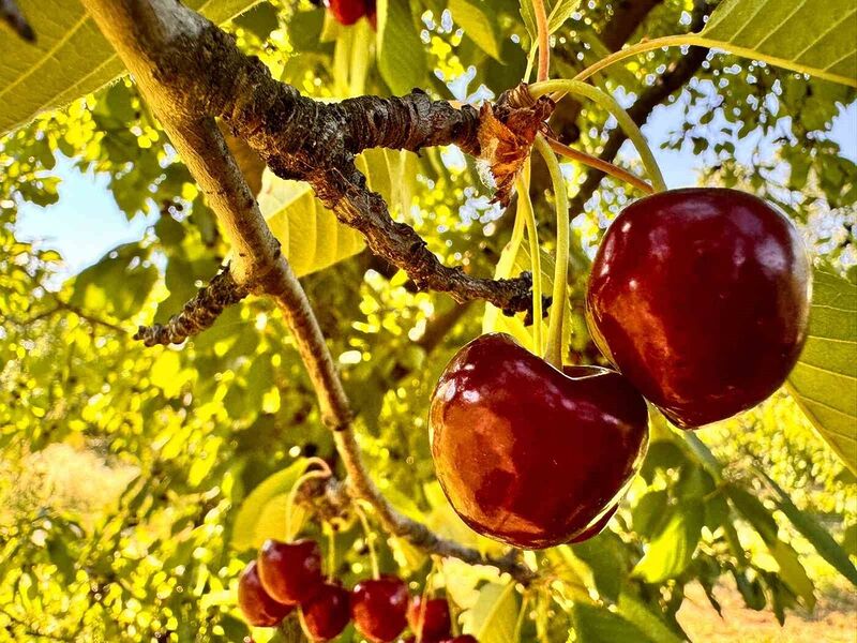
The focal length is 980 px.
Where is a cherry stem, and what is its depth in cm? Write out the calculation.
Position in the image: (561, 254)
Edge pixels: (540, 134), (559, 368)
Apparent size = √((559 - 540)² + (368 - 134)²) = 235 px
Actual size ≈ 3.0 cm
Distance from the camera = focal length · actual size / apparent size = 980 · 3.0 / 235 = 12.5 cm
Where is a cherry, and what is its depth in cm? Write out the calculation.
Position in the image: (700, 301)
Edge pixels: (689, 190), (712, 421)
Apparent size = √((712 - 689)² + (421 - 190)²) = 232 px
Actual size ≈ 2.6 cm
Distance from the camera = focal length · actual size / apparent size = 980 · 2.6 / 232 = 11.0 cm
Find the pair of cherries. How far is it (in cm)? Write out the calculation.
Position in the image: (664, 349)
Edge pixels: (455, 510), (790, 224)
Apparent size = √((790 - 455)² + (510 - 224)²) = 440 px
Actual size ≈ 5.2 cm
Distance from the camera = focal length · actual size / apparent size = 980 · 5.2 / 440 = 11.6 cm
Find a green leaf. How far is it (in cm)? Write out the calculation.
Position in the image: (305, 225)
Edge pixels: (262, 176), (340, 260)
Apparent size = √((340 - 262)² + (260 - 176)²) = 115 px
Actual size ≈ 2.1 cm
Distance from the camera = focal length · actual size / apparent size = 980 · 2.1 / 115 = 17.9 cm
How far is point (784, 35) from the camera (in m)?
0.122
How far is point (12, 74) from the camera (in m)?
0.107
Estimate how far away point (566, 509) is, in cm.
11.8
